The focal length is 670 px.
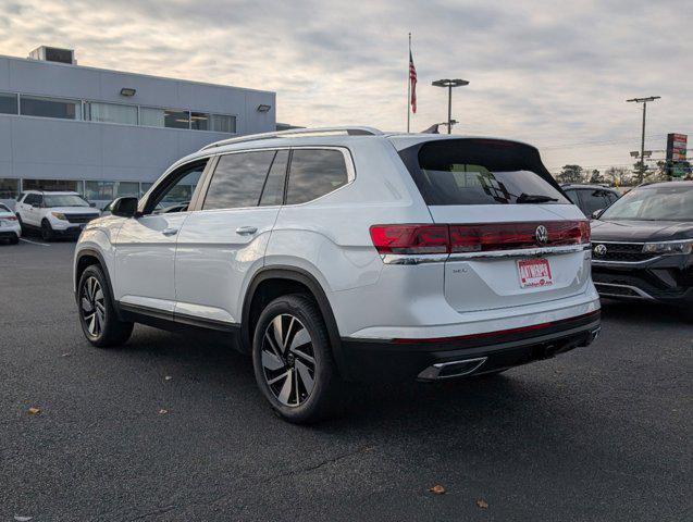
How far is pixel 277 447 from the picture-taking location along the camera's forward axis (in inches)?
155

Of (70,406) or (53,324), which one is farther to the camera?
(53,324)

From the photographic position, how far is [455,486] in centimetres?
343

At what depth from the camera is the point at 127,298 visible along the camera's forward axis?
5.85 metres

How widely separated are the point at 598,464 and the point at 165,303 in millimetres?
3369

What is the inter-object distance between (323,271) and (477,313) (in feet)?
2.99

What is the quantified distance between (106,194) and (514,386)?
28208 millimetres

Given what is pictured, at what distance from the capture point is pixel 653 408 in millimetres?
4664

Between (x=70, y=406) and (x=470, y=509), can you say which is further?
(x=70, y=406)

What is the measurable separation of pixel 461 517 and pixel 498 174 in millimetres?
2156

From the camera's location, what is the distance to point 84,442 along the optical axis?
399cm

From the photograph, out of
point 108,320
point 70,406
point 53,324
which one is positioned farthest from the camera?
point 53,324

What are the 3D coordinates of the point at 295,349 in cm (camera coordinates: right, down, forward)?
(-32, 56, 424)

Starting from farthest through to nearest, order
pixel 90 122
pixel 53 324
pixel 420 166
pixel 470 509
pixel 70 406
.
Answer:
1. pixel 90 122
2. pixel 53 324
3. pixel 70 406
4. pixel 420 166
5. pixel 470 509

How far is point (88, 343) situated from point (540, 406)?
431 centimetres

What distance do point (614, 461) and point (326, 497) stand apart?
5.40ft

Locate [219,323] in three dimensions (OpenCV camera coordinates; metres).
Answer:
(-0.91, 0.45, 4.84)

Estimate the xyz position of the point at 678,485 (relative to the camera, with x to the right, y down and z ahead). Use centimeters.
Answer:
(169, 114, 344)

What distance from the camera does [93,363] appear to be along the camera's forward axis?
582 cm

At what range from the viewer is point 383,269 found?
12.0 ft

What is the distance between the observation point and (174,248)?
525 centimetres

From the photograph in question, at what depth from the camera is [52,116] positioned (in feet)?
93.2

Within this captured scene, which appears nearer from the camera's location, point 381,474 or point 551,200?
point 381,474
